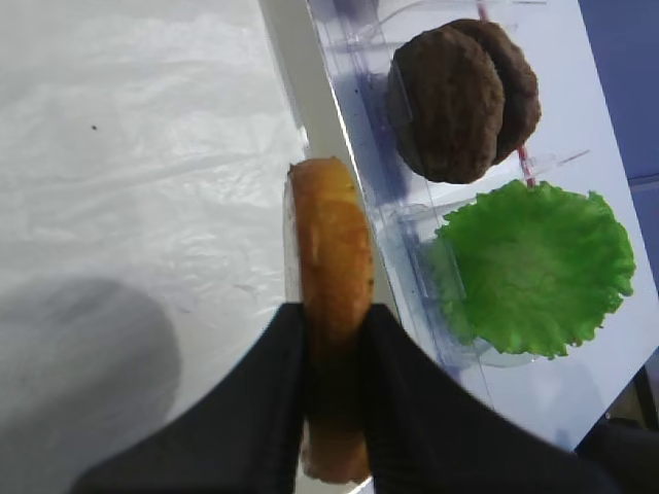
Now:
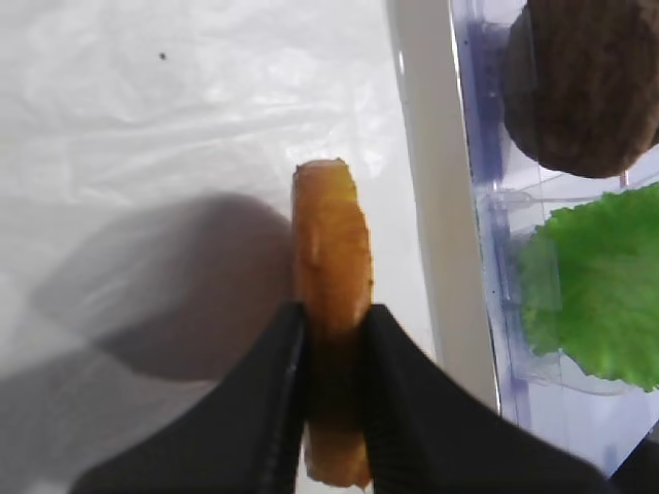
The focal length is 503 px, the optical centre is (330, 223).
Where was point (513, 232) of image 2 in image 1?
[420, 238]
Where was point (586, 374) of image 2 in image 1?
[500, 352]
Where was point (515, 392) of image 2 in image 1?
hidden
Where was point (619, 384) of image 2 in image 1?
[525, 356]
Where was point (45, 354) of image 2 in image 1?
[18, 355]
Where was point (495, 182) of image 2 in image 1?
[400, 200]
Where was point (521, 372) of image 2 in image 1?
[448, 357]
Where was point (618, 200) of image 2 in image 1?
[489, 198]
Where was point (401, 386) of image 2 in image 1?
on the gripper
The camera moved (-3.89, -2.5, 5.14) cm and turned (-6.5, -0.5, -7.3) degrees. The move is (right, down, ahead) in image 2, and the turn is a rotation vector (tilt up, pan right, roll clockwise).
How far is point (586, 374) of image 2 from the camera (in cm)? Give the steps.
In image 1: (500, 352)
Lens distortion: small
Without the rotation = (500, 352) rotated by (6.5, 0.5, 7.3) degrees = (487, 313)
Shift in x = 487 - 586 = -99 px
Pixels from centre = 487 - 330 = 157 px
Depth = (focal length × move right - pixels from centre × move ahead) / shift = (503 × (-3.89) - 157 × 5.14) / (-99) = (-1956.67 - 806.98) / (-99) = -2763.65 / (-99) = 27.9 cm
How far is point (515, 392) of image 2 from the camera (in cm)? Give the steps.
In image 1: hidden, so can't triangulate
Depth ≈ 30.4 cm
